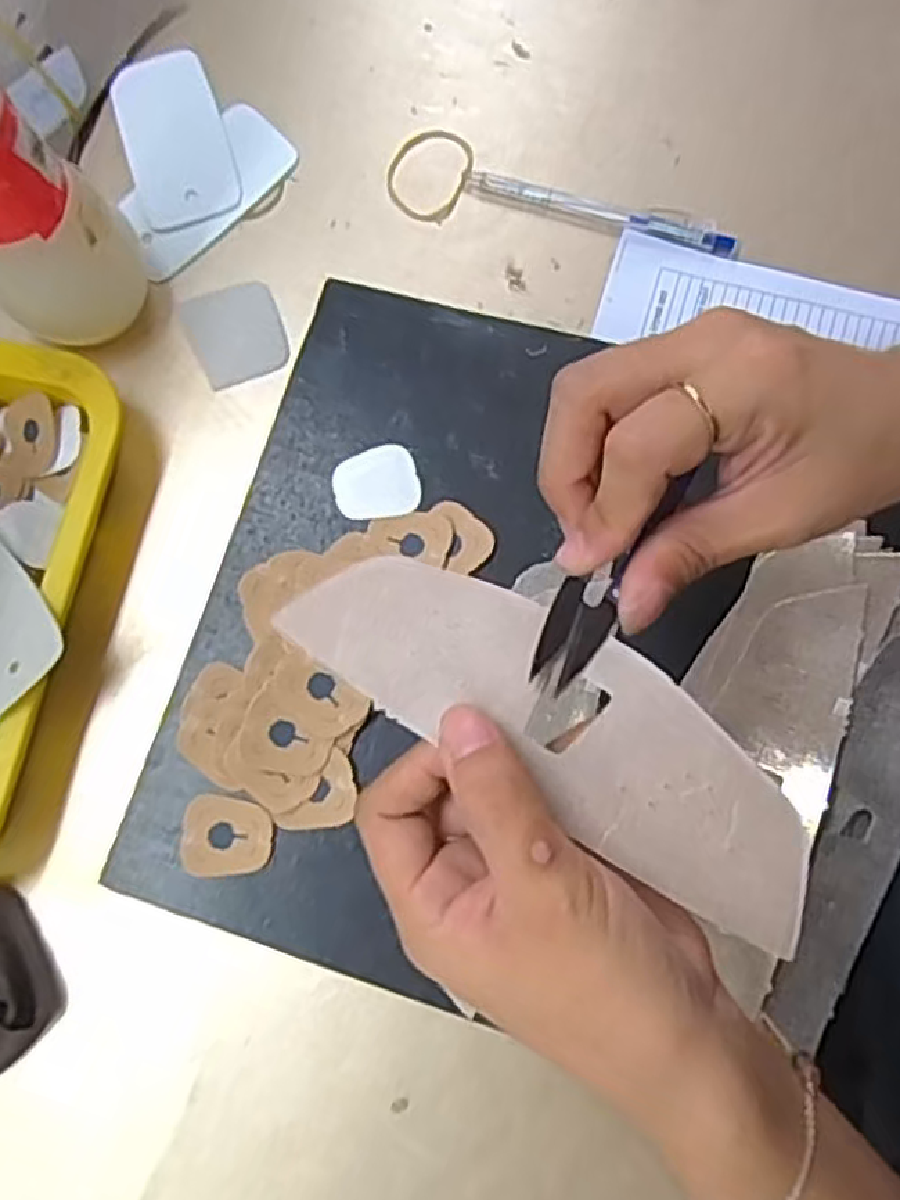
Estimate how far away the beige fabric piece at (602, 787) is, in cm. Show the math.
Edges: (292, 600), (799, 937)
Real size ≈ 17.4 cm
Apparent size = √((799 - 292)² + (937 - 600)²) = 609 px
Focal length ≈ 940 px
Distance = focal length · real size / apparent size = 940 · 17.4 / 609 = 26.9 cm
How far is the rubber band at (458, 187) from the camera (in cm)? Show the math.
Edges: (451, 131), (408, 217)
Real size ≈ 5.1 cm
Apparent size = √((451 - 408)² + (217 - 131)²) = 96 px
Distance = focal length · real size / apparent size = 940 · 5.1 / 96 = 49.9 cm
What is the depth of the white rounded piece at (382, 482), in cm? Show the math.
Edges: (331, 482), (421, 482)
Real size ≈ 4.1 cm
Apparent size = 421 - 331 = 90 px
Distance = focal length · real size / apparent size = 940 · 4.1 / 90 = 42.8 cm
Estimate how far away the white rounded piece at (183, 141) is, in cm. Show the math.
Edges: (149, 57), (196, 223)
Real size ≈ 9.2 cm
Apparent size = √((196 - 149)² + (223 - 57)²) = 173 px
Distance = focal length · real size / apparent size = 940 · 9.2 / 173 = 50.0 cm
